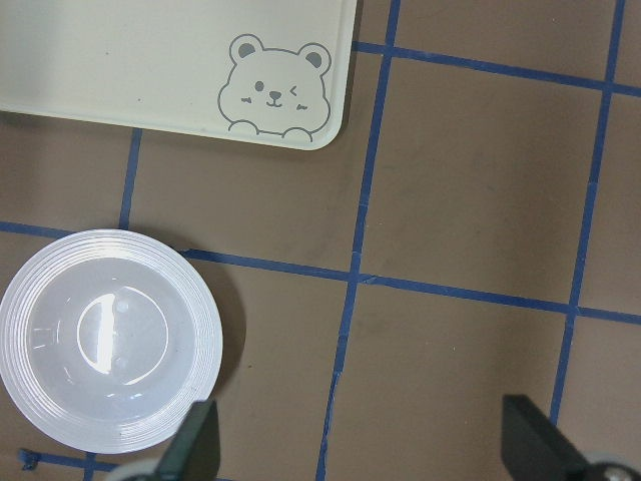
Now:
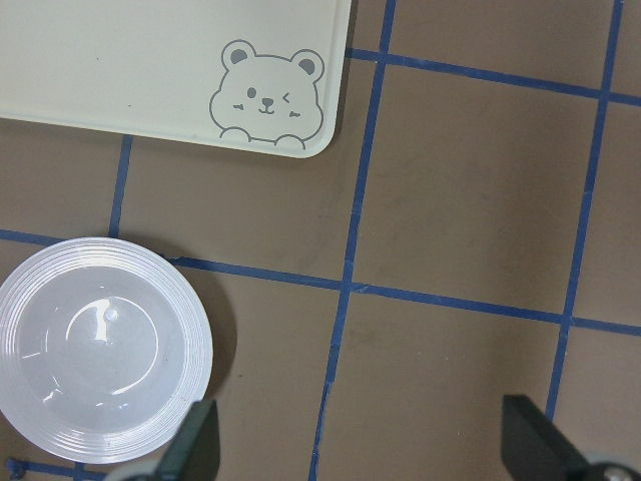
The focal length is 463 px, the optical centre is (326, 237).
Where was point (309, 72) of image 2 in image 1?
[317, 65]
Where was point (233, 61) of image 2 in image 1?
[241, 55]
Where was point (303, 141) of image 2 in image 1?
[311, 134]
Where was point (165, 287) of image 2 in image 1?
[175, 278]
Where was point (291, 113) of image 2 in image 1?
[299, 106]
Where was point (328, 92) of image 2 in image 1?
[335, 85]
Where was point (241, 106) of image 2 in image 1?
[249, 99]
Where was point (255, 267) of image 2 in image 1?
[264, 258]
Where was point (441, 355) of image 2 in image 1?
[448, 345]
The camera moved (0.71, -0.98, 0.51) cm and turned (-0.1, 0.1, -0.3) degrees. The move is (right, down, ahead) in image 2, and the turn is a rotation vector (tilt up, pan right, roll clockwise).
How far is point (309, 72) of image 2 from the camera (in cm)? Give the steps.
In image 1: (317, 65)
Lens distortion: small
With the camera's turn undone = (317, 65) rotated by (0.1, -0.1, 0.3) degrees = (317, 64)
Parallax in x = 317 - 309 = 8 px, too small to triangulate
Estimated depth ~ 47.6 cm
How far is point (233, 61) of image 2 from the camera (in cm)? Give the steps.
In image 1: (241, 55)
Lens distortion: small
With the camera's turn undone = (241, 55) rotated by (0.1, -0.1, 0.3) degrees = (241, 54)
Parallax in x = 241 - 233 = 8 px, too small to triangulate
Estimated depth ~ 47.4 cm
